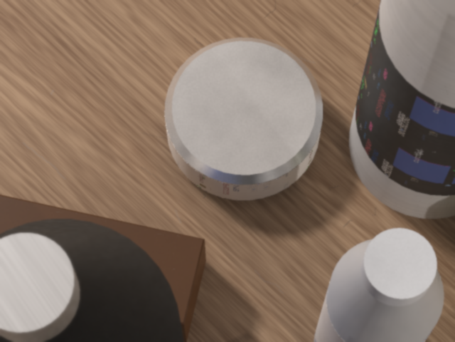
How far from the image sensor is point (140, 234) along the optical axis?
67.0 cm

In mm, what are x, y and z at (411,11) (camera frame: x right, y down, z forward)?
(74, -64, 526)

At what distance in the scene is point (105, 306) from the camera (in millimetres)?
419

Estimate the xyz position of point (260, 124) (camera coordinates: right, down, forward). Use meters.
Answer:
(0.018, -0.025, 0.698)

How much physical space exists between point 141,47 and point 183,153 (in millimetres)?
87

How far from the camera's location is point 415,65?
0.557 meters

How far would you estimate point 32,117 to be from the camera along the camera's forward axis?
73.7 cm

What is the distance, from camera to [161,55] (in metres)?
0.750

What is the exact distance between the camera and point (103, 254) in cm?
44.1

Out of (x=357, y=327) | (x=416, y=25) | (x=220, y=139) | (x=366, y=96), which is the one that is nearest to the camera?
(x=416, y=25)

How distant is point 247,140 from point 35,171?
122 millimetres

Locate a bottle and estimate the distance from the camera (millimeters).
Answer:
(383, 291), 535 millimeters

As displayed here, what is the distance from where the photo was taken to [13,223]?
26.45 inches

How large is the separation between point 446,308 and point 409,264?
0.171 m

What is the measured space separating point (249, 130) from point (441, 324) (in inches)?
5.69

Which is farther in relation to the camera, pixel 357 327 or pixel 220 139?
pixel 220 139

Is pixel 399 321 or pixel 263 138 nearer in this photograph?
pixel 399 321

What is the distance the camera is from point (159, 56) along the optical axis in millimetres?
750
